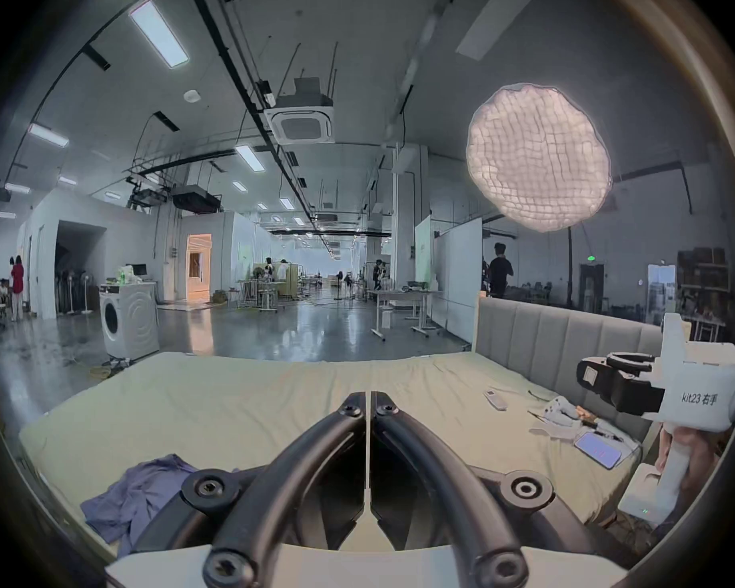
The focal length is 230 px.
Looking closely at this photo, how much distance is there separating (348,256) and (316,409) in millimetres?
6796

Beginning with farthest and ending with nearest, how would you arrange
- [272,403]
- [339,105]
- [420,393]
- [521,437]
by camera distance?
1. [339,105]
2. [420,393]
3. [272,403]
4. [521,437]

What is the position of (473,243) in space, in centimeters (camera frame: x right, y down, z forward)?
(148.2, -71.0, 292.8)

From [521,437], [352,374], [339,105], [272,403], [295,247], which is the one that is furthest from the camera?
[295,247]

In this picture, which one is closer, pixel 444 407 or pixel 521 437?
pixel 521 437

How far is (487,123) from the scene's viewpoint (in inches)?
34.58

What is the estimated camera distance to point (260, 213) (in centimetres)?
699.8

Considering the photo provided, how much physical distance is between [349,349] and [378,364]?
185.7 centimetres

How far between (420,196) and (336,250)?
3.129 meters

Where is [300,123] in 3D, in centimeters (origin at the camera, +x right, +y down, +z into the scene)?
(-100.4, -259.0, 272.1)

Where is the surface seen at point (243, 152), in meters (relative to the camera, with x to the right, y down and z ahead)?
(-2.477, -2.838, 3.538)

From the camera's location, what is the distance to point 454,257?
11.648ft

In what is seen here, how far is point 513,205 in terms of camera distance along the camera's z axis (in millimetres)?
1131

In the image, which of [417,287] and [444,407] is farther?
[417,287]

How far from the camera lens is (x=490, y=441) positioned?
1.682ft

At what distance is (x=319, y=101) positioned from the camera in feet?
7.941

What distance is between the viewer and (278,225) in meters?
7.052

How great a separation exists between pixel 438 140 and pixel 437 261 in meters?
3.935

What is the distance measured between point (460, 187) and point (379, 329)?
579.0 cm

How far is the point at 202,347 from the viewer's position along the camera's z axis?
2.549 meters

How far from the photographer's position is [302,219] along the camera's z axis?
282.98 inches

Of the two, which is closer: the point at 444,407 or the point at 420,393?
the point at 444,407

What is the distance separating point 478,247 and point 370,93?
13.315ft
